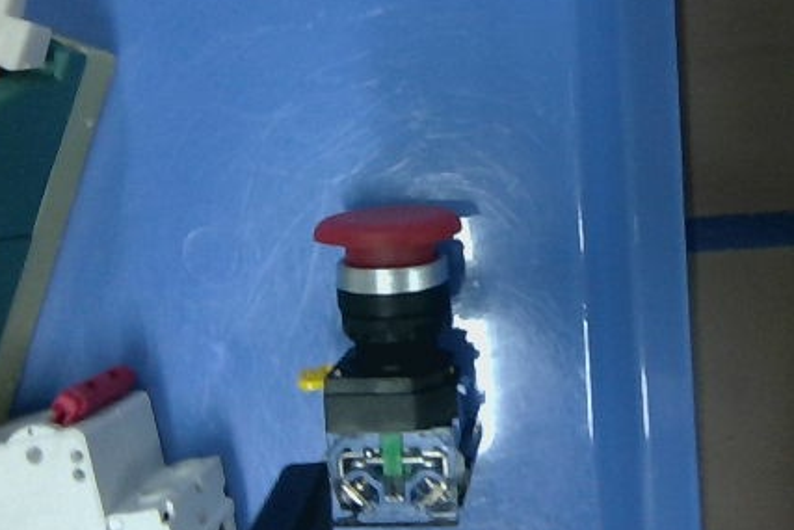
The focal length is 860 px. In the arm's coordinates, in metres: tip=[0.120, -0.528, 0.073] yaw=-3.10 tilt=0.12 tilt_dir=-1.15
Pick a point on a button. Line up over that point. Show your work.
Button: pixel (389, 354)
Spot straight below the gripper: (578, 381)
Error right in the picture ~ -0.047 m
Error up in the picture ~ 0.013 m
Picture right, in the arm's axes = (cos(yaw), sin(yaw)) = (cos(-3.10), sin(-3.10)) = (-0.999, -0.042)
Picture up, in the arm's axes = (-sin(yaw), cos(yaw)) = (0.042, -0.999)
Move = error right * picture right + error up * picture up = -0.047 * (-0.999, -0.042) + 0.013 * (0.042, -0.999) = (0.047, -0.011) m
Goal = tip + move = (0.120, -0.528) + (0.047, -0.011) = (0.167, -0.539) m
Length of the move = sqrt(0.047**2 + (-0.011)**2) = 0.048 m
Lined up to begin with (within 0.02 m)? 0.048 >= 0.02, so no
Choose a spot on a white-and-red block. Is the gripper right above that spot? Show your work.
White-and-red block: pixel (71, 503)
Spot straight below the gripper: (578, 381)
Error right in the picture ~ -0.120 m
Error up in the picture ~ -0.019 m
Picture right, in the arm's axes = (cos(yaw), sin(yaw)) = (cos(-3.10), sin(-3.10)) = (-0.999, -0.042)
Picture up, in the arm's axes = (-sin(yaw), cos(yaw)) = (0.042, -0.999)
Move = error right * picture right + error up * picture up = -0.120 * (-0.999, -0.042) + (-0.019) * (0.042, -0.999) = (0.119, 0.024) m
Goal = tip + move = (0.120, -0.528) + (0.119, 0.024) = (0.239, -0.504) m
Length of the move = sqrt(0.119**2 + 0.024**2) = 0.121 m
Lined up (within 0.02 m)? 0.121 >= 0.02, so no
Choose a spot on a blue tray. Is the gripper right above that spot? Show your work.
Blue tray: pixel (655, 92)
Spot straight below the gripper: (578, 381)
Error right in the picture ~ 0.018 m
Error up in the picture ~ 0.076 m
Picture right, in the arm's axes = (cos(yaw), sin(yaw)) = (cos(-3.10), sin(-3.10)) = (-0.999, -0.042)
Picture up, in the arm's axes = (-sin(yaw), cos(yaw)) = (0.042, -0.999)
Move = error right * picture right + error up * picture up = 0.018 * (-0.999, -0.042) + 0.076 * (0.042, -0.999) = (-0.015, -0.077) m
Goal = tip + move = (0.120, -0.528) + (-0.015, -0.077) = (0.105, -0.605) m
Length of the move = sqrt((-0.015)**2 + (-0.077)**2) = 0.078 m
Lined up (within 0.02 m)? 0.078 >= 0.02, so no
